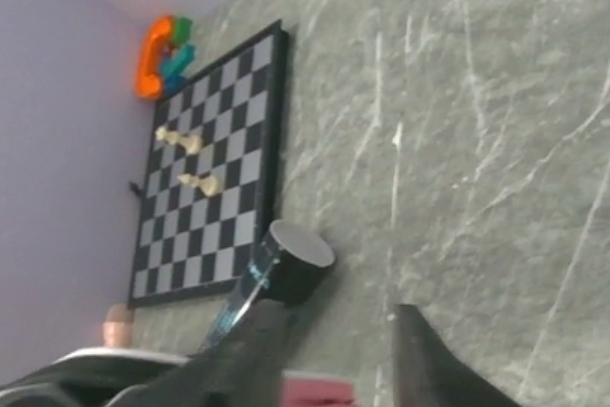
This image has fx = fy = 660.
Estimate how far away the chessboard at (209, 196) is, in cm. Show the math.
Real size ≈ 31.1 cm
Edges: (196, 296), (228, 53)
Apparent size = √((228 − 196)² + (296 − 53)²) = 245 px
Distance = focal length × real size ÷ apparent size = 660 × 31.1 ÷ 245 = 83.8 cm
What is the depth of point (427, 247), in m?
0.539
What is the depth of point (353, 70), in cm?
66.8
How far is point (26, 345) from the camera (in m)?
0.867
